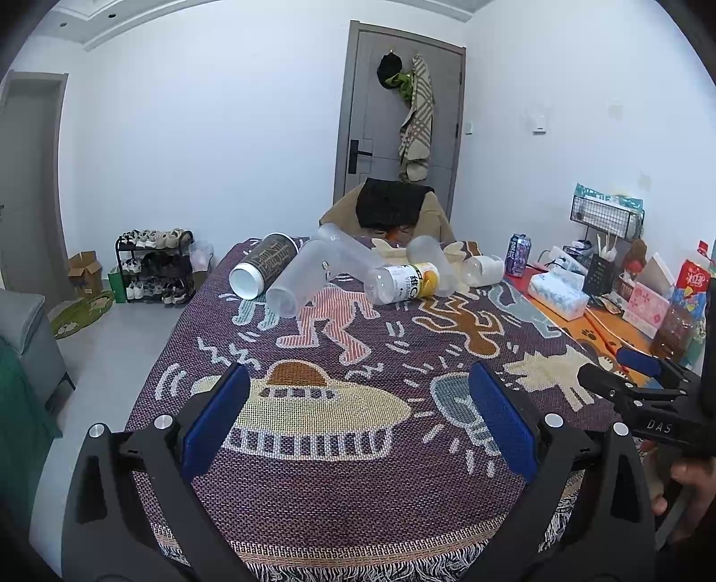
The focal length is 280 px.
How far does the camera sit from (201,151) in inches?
58.75

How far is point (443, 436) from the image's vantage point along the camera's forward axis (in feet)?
0.774

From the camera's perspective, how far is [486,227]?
1559 millimetres

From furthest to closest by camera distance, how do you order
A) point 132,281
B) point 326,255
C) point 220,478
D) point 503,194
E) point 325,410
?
1. point 132,281
2. point 503,194
3. point 326,255
4. point 325,410
5. point 220,478

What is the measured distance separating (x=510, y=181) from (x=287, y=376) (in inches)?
59.84

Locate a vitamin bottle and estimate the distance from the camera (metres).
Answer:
(403,282), 0.451 metres

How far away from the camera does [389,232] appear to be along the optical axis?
118.3cm

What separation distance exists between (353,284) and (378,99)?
162.4 cm

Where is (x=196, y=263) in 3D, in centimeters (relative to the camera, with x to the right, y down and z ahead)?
(-112.5, -15.9, 167.8)

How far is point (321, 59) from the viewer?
136.7cm

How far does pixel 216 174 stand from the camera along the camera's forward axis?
5.220ft

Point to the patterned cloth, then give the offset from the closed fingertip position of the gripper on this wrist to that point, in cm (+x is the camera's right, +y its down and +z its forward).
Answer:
(358, 470), offset (0.1, 12.3, 6.7)

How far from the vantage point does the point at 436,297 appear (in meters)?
0.515

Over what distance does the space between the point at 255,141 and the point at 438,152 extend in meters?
1.287

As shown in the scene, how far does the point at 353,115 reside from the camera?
5.197 ft

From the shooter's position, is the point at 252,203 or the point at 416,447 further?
the point at 252,203

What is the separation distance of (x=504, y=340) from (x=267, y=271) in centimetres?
40.5

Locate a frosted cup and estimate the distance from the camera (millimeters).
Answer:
(304,282), 430 millimeters

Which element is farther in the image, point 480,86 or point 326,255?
point 480,86

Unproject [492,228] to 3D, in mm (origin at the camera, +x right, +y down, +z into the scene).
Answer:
(812, -348, 1495)

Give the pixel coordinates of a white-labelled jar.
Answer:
(486,271)

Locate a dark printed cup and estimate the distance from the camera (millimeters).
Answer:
[264,269], 440 millimeters
